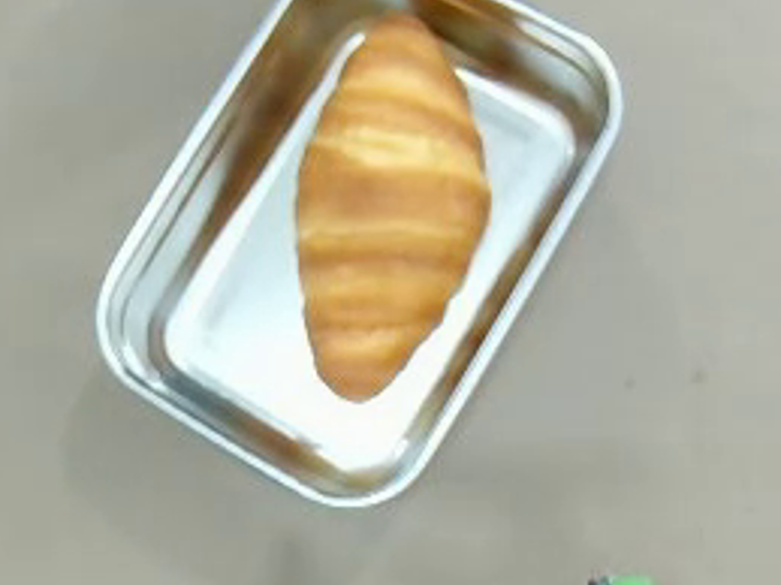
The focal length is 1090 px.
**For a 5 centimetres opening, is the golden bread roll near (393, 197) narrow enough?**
Nope.

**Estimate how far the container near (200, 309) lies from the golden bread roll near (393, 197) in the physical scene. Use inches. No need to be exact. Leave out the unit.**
4

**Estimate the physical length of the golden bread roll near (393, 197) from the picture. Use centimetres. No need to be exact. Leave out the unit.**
14

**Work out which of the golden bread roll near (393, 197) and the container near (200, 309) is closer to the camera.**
golden bread roll

